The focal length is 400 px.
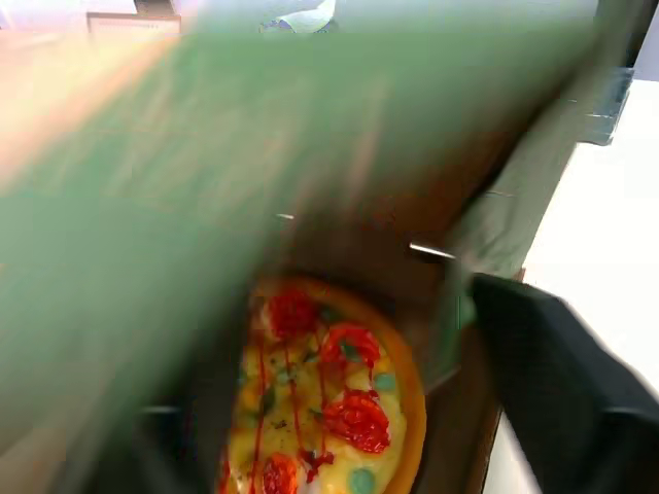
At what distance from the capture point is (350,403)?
196 mm

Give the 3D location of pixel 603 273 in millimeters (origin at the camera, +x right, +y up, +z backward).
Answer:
(193, -17, -285)

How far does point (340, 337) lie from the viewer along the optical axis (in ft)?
0.741

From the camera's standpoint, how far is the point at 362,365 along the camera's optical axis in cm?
21.3

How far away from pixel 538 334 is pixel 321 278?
180 millimetres

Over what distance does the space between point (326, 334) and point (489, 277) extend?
0.141m

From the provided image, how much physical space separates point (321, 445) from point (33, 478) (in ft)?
0.416

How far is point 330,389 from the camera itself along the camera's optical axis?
0.673ft

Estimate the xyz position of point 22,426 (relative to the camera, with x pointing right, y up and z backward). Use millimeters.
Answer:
(-49, -28, -64)

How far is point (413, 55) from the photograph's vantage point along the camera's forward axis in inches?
3.88

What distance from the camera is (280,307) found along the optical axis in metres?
0.244

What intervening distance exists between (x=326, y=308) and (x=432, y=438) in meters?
0.089

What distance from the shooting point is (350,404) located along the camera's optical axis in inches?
7.72

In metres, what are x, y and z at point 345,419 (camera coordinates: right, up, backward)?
(0.006, -0.080, -0.190)

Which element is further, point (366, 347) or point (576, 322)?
point (366, 347)

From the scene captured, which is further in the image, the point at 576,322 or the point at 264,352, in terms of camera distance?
the point at 264,352

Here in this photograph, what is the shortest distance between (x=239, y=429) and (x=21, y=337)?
13.3cm

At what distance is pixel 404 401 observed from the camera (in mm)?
201

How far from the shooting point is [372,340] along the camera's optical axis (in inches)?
8.76
